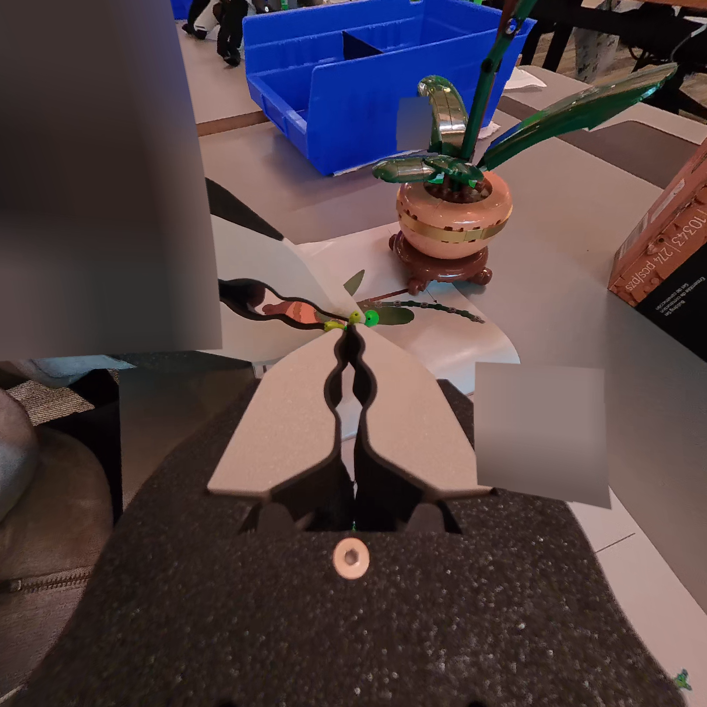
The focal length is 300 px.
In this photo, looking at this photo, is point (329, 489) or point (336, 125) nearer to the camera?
point (329, 489)

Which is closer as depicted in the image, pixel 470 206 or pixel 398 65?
pixel 470 206

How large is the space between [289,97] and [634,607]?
0.621 metres

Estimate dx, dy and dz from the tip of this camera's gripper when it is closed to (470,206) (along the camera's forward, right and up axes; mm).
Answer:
(53, 79, 87)

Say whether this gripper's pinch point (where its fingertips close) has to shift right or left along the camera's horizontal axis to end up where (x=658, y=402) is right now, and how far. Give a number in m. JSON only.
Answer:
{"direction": "right", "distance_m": 0.200}

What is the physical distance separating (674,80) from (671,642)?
2548 millimetres

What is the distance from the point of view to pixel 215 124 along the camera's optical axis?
0.444 metres

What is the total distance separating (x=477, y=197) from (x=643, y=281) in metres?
0.143

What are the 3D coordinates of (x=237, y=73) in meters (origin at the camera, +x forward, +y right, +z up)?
(0.565, -0.220, 0.532)

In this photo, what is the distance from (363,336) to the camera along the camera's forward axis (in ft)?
0.381

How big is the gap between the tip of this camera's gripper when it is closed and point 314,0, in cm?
147.3

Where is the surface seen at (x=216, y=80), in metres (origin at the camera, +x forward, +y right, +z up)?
(0.546, -0.252, 0.502)

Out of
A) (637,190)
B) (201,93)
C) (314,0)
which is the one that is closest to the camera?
(637,190)

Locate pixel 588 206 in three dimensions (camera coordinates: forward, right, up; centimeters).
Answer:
(31.5, 25.0, 15.6)

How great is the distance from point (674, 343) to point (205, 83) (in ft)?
2.529

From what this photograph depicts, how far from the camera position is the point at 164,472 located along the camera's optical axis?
0.218ft

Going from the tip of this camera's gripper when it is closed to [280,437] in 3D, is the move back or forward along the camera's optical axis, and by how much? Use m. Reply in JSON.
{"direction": "back", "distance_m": 0.068}

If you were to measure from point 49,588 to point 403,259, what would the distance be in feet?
1.095

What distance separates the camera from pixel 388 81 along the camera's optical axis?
305 millimetres

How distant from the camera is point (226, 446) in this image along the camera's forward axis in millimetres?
72

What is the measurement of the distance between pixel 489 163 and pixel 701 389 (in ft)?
0.670

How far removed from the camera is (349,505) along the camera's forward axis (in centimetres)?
16.5

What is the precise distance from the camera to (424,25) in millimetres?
449

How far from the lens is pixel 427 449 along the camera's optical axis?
7.2cm

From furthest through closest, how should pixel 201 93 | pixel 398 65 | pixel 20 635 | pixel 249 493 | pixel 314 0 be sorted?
pixel 314 0
pixel 201 93
pixel 398 65
pixel 20 635
pixel 249 493

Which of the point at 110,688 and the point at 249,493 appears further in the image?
the point at 249,493

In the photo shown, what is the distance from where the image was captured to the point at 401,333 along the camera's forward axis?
0.227 meters
